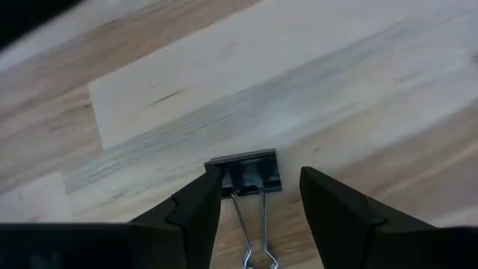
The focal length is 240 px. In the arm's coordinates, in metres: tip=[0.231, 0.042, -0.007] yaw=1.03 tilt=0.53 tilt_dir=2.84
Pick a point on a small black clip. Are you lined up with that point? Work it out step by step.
Small black clip: at (243, 170)
Where the gripper would land: (263, 179)
Offset right in the picture ≈ -0.010 m
Offset up in the picture ≈ 0.005 m
Picture right, in the arm's axes = (cos(yaw), sin(yaw)) = (cos(1.03), sin(1.03)) = (0.515, 0.857)
Picture up, in the arm's axes = (-sin(yaw), cos(yaw)) = (-0.857, 0.515)
Move = offset right × picture right + offset up × picture up = -0.010 × (0.515, 0.857) + 0.005 × (-0.857, 0.515) = (-0.009, -0.006) m
Goal = tip + move = (0.231, 0.042) + (-0.009, -0.006) = (0.222, 0.036) m
Distance to move = √((-0.009)² + (-0.006)²) = 0.011 m
Lined up (within 0.02 m)? 0.011 < 0.02, so yes
